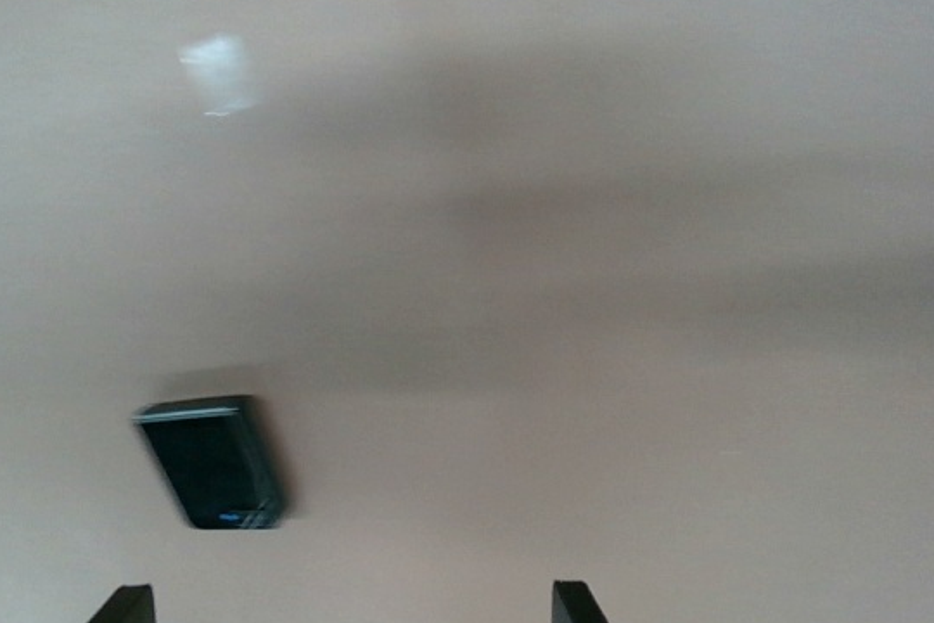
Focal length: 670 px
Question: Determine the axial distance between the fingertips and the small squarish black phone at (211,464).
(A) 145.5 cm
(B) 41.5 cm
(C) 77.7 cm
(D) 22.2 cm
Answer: (D)

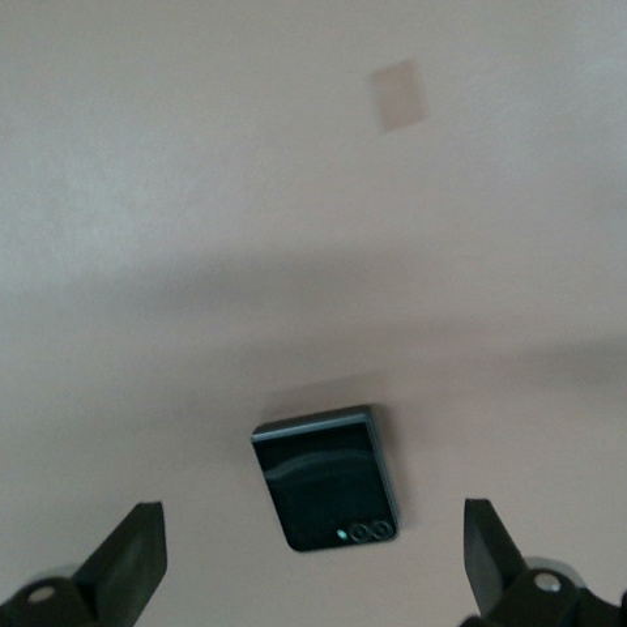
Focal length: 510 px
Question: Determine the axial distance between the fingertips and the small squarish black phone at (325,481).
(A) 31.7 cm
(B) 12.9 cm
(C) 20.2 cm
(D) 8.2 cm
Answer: (B)

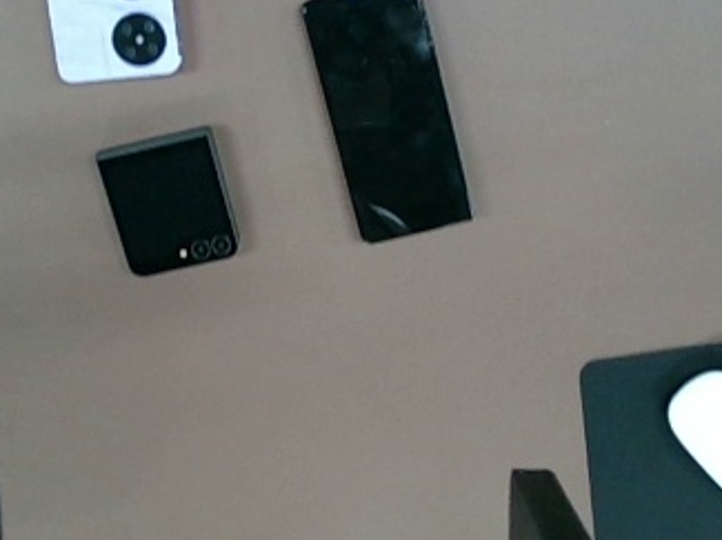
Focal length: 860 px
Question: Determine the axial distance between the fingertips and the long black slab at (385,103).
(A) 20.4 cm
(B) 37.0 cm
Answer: (B)

